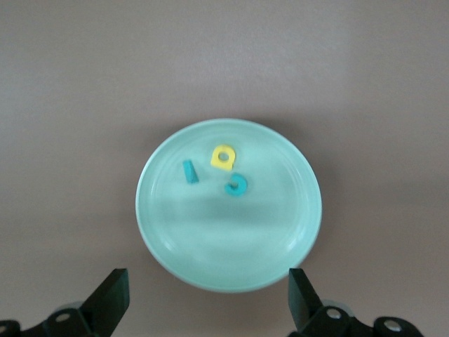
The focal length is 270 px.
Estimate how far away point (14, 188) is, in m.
0.322
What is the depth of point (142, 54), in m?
0.276
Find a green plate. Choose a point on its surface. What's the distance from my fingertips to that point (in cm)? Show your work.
Where the fingertips would meet: pixel (209, 274), depth ≈ 16.4 cm
Green plate: pixel (295, 232), depth ≈ 30.6 cm
Ahead = object depth − fingertip depth = 30.6 − 16.4 = 14.2 cm
Right of the fingertips ≈ 8.7 cm
Down from the fingertips ≈ 0.6 cm
Total distance = √(ahead² + right² + down²) = √(14.2² + 8.7² + 0.6²) = 16.7 cm
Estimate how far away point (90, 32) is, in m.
0.273
